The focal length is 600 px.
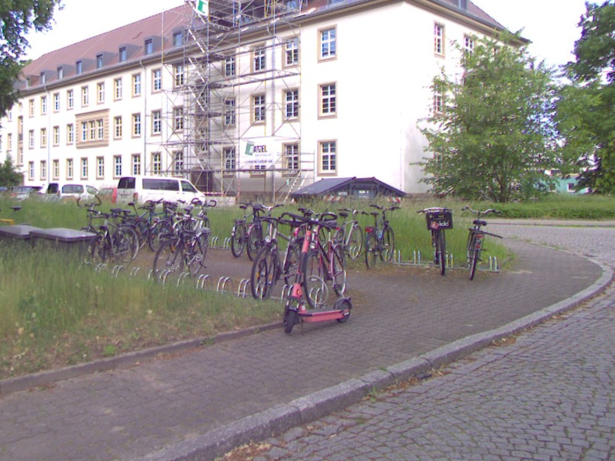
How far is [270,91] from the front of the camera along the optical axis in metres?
41.0

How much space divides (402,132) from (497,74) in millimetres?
5604

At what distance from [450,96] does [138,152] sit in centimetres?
2833

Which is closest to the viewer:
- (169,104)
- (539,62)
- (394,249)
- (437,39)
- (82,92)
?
(394,249)

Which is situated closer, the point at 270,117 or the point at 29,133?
the point at 270,117

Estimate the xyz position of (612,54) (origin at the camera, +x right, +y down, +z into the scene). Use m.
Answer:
(20.39, -11.74, 44.69)

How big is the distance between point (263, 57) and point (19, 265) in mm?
38726

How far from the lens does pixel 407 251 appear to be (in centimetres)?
1250

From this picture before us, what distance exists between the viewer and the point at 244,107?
140ft

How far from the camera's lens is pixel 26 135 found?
64.2 meters

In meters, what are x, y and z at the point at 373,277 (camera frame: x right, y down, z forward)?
(1.01, 0.71, 10.13)

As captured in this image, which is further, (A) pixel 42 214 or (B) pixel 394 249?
(A) pixel 42 214

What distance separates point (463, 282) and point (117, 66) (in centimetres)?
4812

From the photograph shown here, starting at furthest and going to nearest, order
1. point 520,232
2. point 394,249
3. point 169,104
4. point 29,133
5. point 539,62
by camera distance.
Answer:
point 29,133, point 169,104, point 539,62, point 520,232, point 394,249

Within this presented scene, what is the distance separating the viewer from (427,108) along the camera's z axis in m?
36.6

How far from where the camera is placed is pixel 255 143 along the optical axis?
38018mm

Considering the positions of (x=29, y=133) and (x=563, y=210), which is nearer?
(x=563, y=210)

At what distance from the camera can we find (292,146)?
131 ft

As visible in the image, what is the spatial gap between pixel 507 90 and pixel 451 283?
72.5ft

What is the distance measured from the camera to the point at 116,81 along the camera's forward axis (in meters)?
52.7

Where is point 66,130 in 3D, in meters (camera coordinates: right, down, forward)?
(-24.79, -9.83, 58.42)

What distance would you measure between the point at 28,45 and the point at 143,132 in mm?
25865

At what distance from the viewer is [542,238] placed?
19042 mm
